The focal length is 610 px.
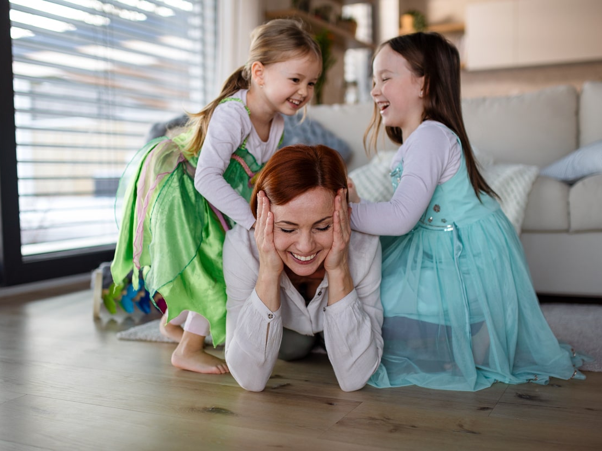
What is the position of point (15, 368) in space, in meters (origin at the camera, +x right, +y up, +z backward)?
(-0.73, -0.37, -1.54)

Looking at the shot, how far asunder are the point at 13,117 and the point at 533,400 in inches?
88.7

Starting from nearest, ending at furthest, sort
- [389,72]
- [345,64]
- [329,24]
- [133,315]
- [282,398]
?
[282,398], [389,72], [133,315], [329,24], [345,64]

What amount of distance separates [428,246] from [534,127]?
5.54 ft

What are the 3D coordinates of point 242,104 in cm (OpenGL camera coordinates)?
(-15, 32, -160)

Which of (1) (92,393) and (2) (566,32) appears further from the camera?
(2) (566,32)

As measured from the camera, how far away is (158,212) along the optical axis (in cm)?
151

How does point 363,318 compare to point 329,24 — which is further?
point 329,24

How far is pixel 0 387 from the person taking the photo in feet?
4.51

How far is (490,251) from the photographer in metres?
1.49

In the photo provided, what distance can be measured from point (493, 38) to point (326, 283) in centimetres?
457

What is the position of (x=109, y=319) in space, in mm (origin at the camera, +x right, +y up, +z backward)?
(-683, -335, -2146)

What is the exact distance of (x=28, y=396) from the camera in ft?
4.32

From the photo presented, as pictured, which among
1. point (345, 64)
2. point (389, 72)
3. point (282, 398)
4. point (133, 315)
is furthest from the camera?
point (345, 64)

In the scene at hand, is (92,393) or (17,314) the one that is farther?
(17,314)

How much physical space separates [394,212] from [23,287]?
195cm

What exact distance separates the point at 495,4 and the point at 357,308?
467 centimetres

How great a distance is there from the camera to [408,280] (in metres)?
1.47

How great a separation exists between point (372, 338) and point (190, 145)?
0.71 meters

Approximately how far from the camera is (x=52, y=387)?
138 centimetres

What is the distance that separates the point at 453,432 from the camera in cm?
111

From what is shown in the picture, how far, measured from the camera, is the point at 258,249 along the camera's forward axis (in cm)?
133

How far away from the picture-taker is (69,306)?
7.71ft
